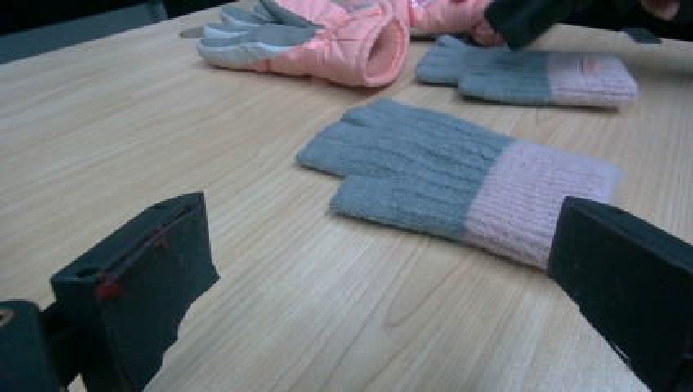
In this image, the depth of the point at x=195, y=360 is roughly 13 cm.
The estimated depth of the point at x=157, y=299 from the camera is 7 cm.
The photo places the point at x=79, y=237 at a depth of 17 cm.
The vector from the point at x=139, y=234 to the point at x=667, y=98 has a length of 35 cm.
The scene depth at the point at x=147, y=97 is 29 cm.
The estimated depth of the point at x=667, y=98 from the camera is 27 cm.
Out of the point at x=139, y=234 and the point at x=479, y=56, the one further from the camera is the point at x=479, y=56.
